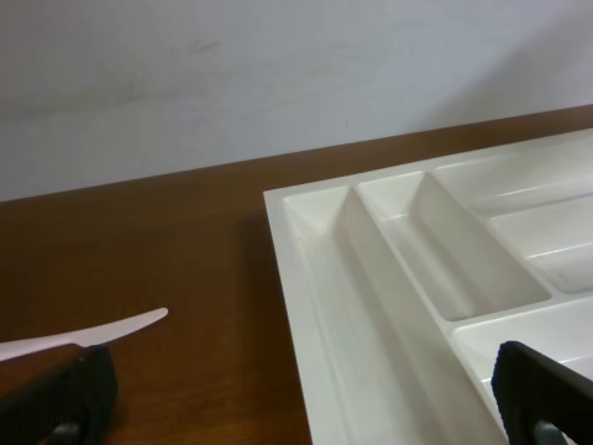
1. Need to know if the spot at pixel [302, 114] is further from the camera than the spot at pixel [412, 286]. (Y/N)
Y
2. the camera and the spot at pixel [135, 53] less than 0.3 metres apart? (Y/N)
N
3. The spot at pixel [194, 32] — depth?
~0.531 metres
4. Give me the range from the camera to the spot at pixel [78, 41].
~0.524 metres
